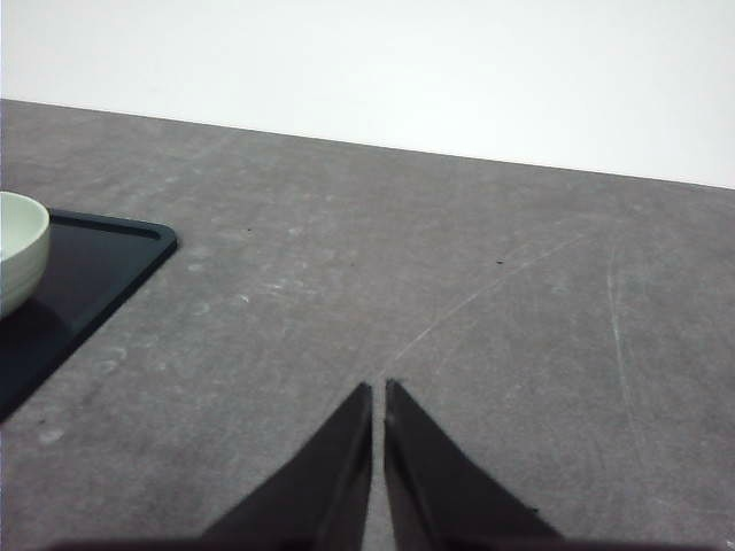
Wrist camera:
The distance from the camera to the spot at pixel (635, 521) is 9.9 inches.
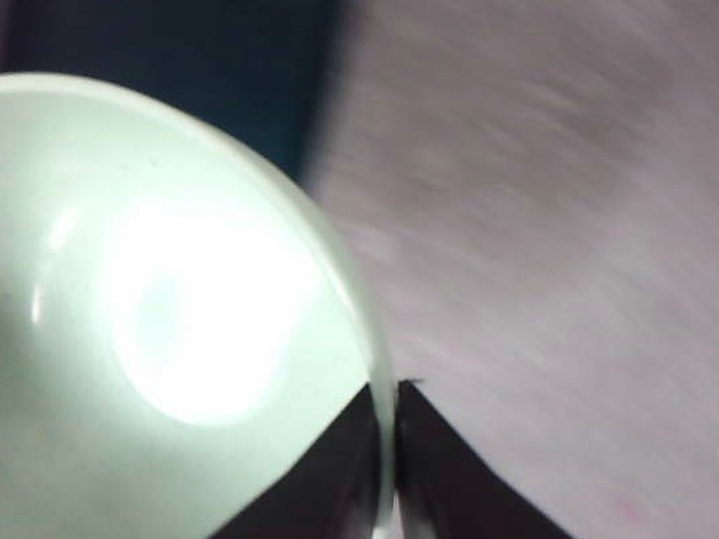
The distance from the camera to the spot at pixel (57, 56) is 11.2 inches.
